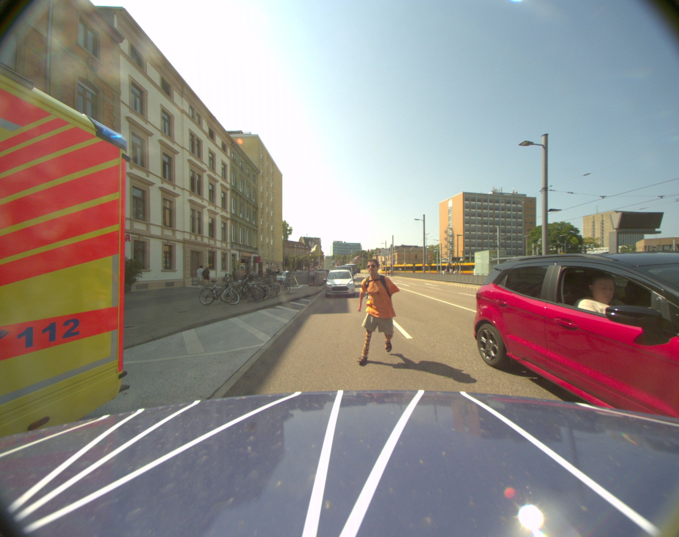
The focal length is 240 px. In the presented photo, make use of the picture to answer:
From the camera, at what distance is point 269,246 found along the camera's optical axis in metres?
43.3

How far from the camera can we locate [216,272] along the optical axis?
992 inches

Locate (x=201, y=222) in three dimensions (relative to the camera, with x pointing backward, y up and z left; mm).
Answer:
(-22412, 4541, 13080)

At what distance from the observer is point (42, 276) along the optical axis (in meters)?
1.58

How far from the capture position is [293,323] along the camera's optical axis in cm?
761

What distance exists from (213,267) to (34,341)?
2616 centimetres

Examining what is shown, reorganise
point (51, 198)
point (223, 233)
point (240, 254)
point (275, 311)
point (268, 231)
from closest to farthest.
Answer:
point (51, 198) → point (275, 311) → point (223, 233) → point (240, 254) → point (268, 231)

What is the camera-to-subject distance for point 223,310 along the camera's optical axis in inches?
358

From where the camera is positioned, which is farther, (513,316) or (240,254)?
(240,254)

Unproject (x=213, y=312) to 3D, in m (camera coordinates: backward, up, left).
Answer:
(-8.60, -1.49, 4.58)

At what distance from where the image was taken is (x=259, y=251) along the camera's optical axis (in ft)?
124

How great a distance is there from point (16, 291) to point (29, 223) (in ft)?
1.40

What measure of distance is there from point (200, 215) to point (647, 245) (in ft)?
271

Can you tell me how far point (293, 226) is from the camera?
71723mm

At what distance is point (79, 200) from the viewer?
5.85 ft

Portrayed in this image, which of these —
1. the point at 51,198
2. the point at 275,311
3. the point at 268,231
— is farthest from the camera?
the point at 268,231

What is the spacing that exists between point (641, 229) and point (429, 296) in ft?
28.6

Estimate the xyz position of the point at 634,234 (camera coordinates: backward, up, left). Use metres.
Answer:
(-9.66, 1.47, -11.88)

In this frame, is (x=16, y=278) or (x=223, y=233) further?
(x=223, y=233)

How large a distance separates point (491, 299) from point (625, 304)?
143 cm

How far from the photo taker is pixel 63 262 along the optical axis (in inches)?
66.7

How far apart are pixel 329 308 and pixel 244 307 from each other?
344cm

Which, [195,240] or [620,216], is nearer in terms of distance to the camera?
[620,216]
